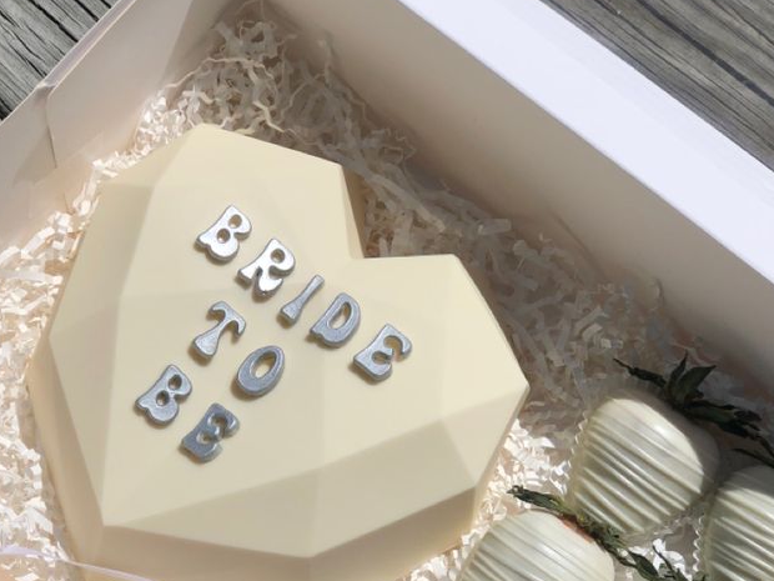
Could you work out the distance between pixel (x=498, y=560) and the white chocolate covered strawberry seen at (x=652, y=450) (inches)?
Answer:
My estimate is 2.4 in.
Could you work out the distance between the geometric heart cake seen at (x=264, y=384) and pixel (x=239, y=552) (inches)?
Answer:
My estimate is 2.1 in.
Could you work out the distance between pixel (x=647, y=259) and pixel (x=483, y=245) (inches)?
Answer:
My estimate is 2.5 in.
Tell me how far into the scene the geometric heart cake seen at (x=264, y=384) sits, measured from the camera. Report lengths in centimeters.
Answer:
Roughly 63.8 cm.
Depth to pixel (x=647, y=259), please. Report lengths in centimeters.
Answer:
About 65.8 cm from the camera.
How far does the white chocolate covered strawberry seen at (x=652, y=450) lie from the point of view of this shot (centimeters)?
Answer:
It's 65.0 cm away.
